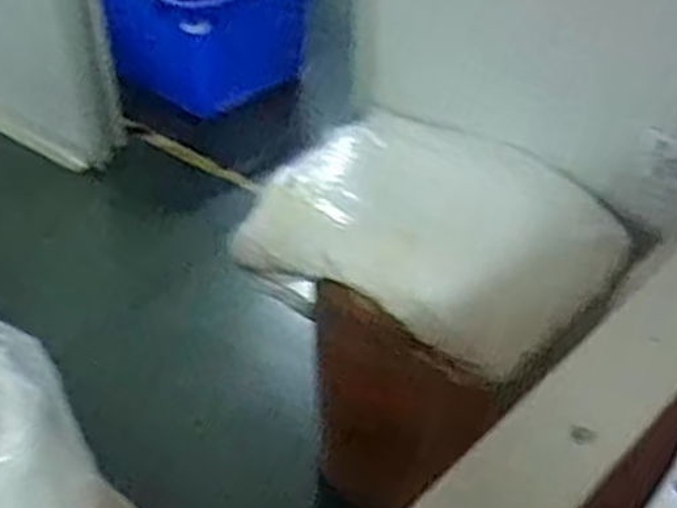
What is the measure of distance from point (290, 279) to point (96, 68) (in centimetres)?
116.6

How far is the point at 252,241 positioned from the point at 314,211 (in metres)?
0.106

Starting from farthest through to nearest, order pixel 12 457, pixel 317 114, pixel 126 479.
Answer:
pixel 317 114, pixel 126 479, pixel 12 457

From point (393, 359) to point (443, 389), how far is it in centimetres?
16.5

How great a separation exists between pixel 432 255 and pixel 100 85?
1345 millimetres

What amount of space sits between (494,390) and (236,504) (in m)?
0.938

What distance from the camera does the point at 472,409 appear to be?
1561 millimetres

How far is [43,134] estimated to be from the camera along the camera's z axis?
2.552m

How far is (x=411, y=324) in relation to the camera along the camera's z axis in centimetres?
134.8

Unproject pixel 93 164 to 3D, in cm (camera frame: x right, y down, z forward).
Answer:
(-63.8, -23.4, 250.8)

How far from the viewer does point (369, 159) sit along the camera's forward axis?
5.168ft

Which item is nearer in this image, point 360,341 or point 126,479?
point 360,341

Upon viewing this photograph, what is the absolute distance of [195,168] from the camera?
259.8 cm

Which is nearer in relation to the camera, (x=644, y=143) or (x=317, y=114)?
(x=644, y=143)

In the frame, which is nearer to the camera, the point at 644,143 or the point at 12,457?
the point at 12,457

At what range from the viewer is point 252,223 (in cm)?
143.6

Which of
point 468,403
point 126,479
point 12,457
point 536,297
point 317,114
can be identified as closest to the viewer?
point 12,457

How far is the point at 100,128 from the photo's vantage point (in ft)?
8.127

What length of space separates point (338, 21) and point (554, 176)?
123.3 cm

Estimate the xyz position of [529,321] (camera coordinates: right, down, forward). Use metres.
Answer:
(0.276, 0.097, 1.336)

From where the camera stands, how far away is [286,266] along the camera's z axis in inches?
55.29

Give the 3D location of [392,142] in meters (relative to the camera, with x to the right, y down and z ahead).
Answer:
(0.091, -0.185, 1.562)

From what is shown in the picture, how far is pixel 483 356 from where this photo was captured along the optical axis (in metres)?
1.334
